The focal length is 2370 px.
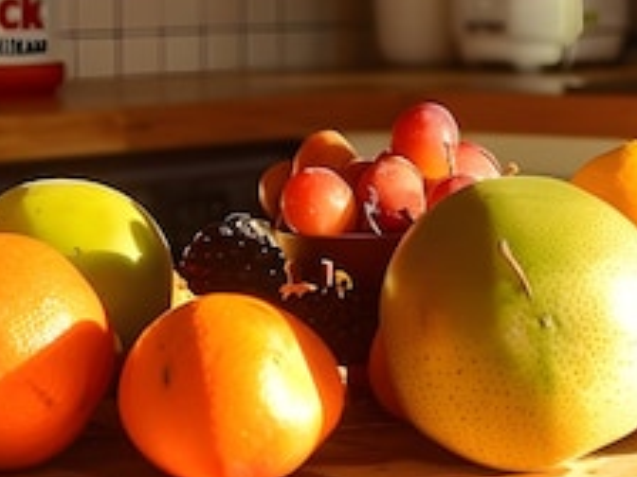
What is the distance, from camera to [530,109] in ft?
9.78

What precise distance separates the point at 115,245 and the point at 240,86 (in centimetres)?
220

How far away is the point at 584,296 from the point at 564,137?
80.0 inches

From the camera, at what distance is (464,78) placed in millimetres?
3281

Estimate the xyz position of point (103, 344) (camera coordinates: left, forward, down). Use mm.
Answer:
(89, 989, 44)

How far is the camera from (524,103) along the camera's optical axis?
9.81 ft

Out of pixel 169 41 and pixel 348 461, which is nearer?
pixel 348 461

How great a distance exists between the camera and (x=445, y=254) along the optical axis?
0.95 meters

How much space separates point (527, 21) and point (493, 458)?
2.53 metres

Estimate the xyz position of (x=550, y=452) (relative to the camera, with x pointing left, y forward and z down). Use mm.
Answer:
(-93, 951, 86)

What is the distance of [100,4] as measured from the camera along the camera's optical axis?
3.66 meters

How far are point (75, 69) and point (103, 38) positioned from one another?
75 mm

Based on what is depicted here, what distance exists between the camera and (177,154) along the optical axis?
3.02 meters

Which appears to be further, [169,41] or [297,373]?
[169,41]

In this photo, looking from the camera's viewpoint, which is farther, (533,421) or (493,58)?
(493,58)

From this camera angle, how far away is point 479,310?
0.93m

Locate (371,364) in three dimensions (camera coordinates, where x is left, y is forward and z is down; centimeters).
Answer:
(-2, 107, 6)

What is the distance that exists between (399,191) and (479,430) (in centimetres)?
21

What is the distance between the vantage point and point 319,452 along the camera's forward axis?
1.01 meters

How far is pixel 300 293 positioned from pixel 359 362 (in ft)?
0.14

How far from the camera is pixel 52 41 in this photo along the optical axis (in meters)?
3.27
